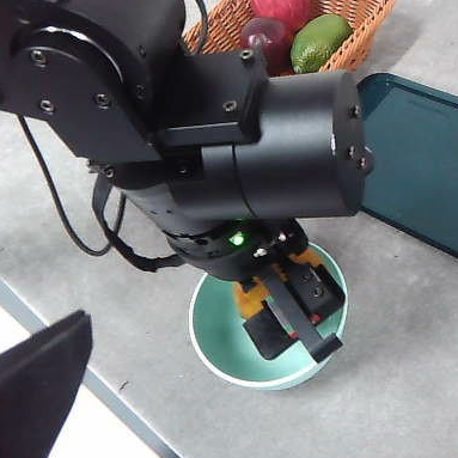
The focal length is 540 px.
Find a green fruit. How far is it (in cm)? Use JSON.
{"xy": [318, 40], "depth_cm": 56.0}
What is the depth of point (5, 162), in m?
0.630
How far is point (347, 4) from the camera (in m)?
0.620
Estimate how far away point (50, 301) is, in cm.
49.9
